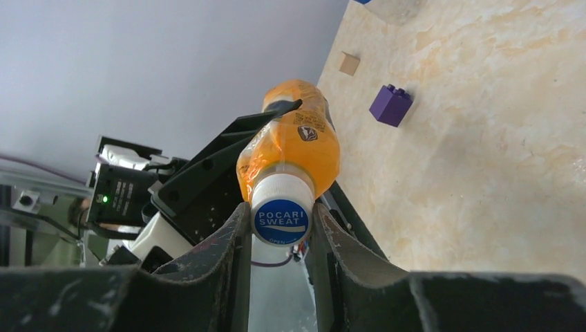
The depth of point (75, 312) is 3 centimeters.
In this photo, of point (456, 231) and point (60, 178), the one closer to the camera is point (456, 231).
In camera coordinates, point (325, 41) has a depth of 72 centimeters.
Between point (77, 165) and point (88, 303), the greater distance from the camera belongs to point (77, 165).
In the real scene, point (325, 41) and point (456, 231) are separated by 58 centimeters, point to point.
